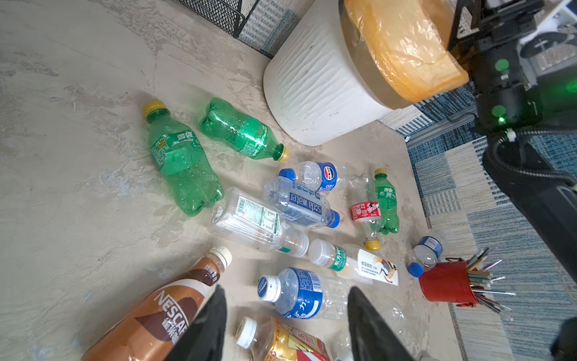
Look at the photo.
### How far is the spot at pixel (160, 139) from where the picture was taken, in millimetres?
291 millimetres

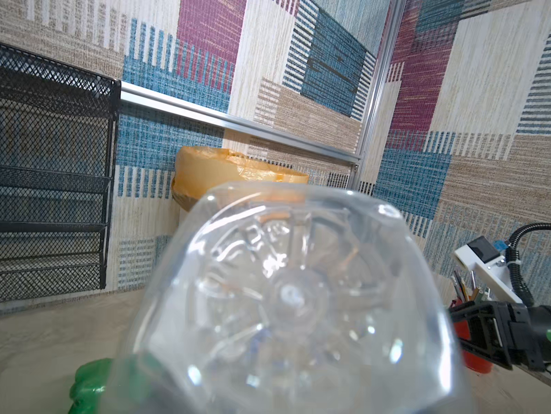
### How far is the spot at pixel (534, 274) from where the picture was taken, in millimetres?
539 millimetres

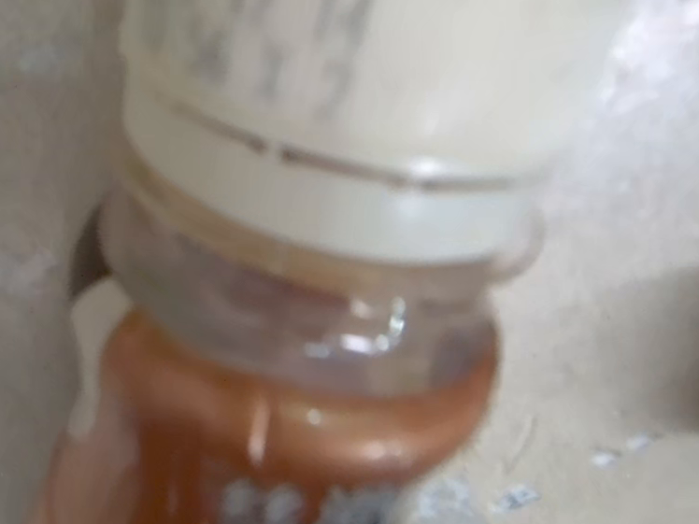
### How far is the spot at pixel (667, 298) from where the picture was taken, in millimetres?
97 millimetres

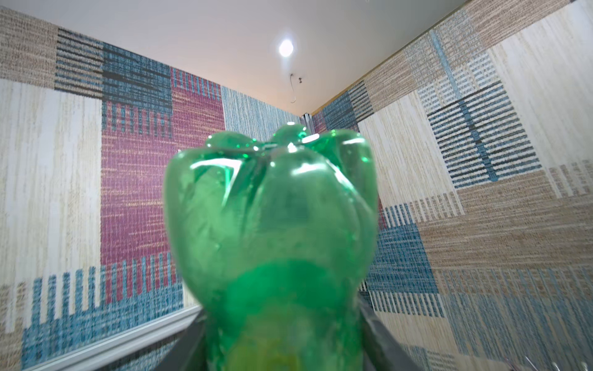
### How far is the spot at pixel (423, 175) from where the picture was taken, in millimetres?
615 millimetres

